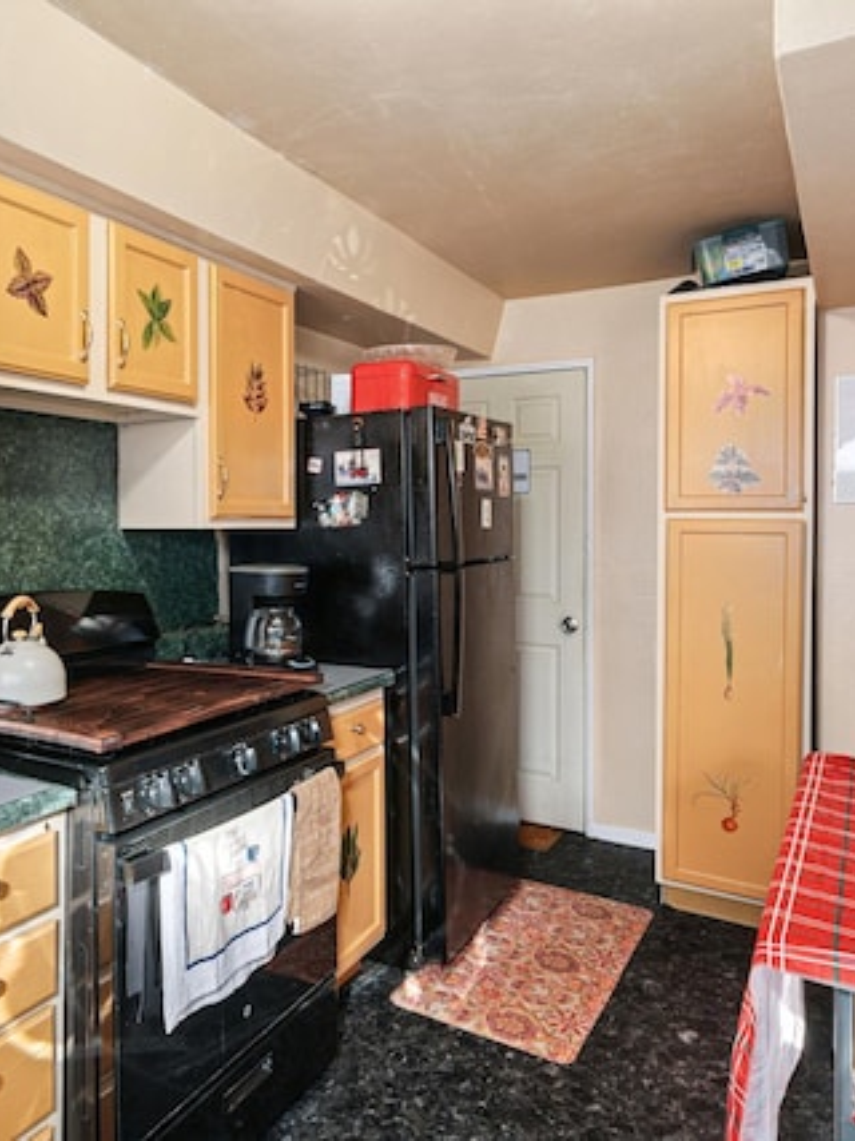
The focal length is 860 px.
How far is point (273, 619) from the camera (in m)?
2.607
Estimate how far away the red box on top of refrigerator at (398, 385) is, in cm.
289.1
